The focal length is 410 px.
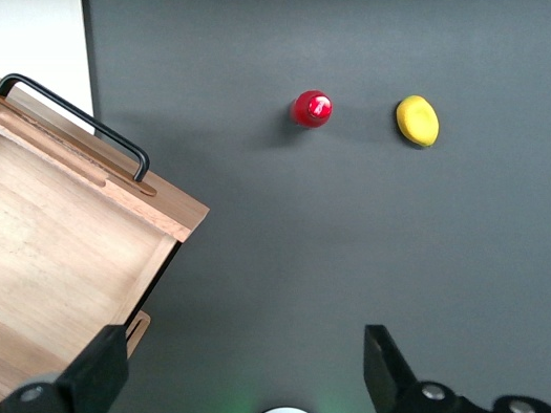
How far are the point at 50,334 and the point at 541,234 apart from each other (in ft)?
2.586

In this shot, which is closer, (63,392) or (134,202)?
(63,392)

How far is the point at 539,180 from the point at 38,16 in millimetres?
876

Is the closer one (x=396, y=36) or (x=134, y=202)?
(x=134, y=202)

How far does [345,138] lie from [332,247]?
0.190 metres

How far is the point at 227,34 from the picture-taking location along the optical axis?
63.6cm

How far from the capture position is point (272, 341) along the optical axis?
0.741 m

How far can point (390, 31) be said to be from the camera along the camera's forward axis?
646mm

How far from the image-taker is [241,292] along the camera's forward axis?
28.35 inches

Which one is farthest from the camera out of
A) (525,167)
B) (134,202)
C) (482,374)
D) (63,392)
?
(482,374)

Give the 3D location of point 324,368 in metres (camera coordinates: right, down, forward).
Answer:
(0.091, 0.299, 0.755)

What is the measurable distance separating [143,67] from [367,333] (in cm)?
61.9

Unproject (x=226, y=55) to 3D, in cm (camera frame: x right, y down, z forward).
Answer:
(-8.0, -24.5, 64.2)

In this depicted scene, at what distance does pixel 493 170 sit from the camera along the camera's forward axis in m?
0.696

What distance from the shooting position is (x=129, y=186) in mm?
393

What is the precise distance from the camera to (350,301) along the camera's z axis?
0.732 meters

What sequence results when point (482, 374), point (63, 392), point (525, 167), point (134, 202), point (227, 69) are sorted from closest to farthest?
1. point (63, 392)
2. point (134, 202)
3. point (227, 69)
4. point (525, 167)
5. point (482, 374)

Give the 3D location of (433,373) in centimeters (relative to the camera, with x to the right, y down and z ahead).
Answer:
(29.6, 31.3, 76.6)

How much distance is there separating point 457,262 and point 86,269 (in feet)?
1.974

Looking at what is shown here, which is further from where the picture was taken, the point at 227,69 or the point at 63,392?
the point at 227,69

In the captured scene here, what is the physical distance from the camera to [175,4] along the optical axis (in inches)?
24.57

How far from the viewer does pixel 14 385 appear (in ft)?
1.551

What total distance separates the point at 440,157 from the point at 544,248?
10.15 inches
